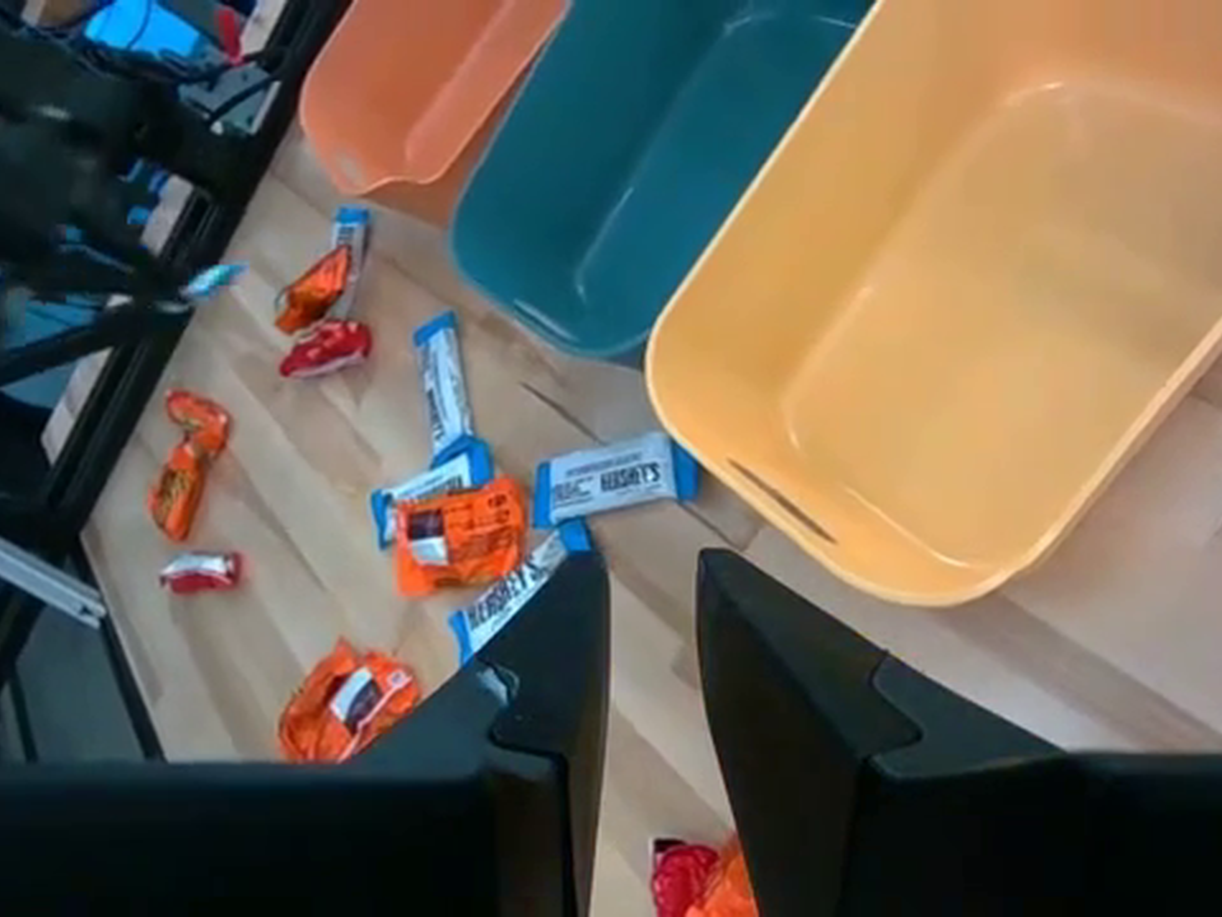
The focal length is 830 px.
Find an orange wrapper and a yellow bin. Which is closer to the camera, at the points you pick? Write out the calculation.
Orange wrapper: at (462, 531), depth ~ 41.8 cm
Yellow bin: at (1062, 174), depth ~ 29.1 cm
Comparison: 29.1 < 41.8
Closer to the camera: yellow bin
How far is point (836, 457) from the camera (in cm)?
31.9
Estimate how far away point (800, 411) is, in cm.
33.1
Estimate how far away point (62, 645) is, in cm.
70.2
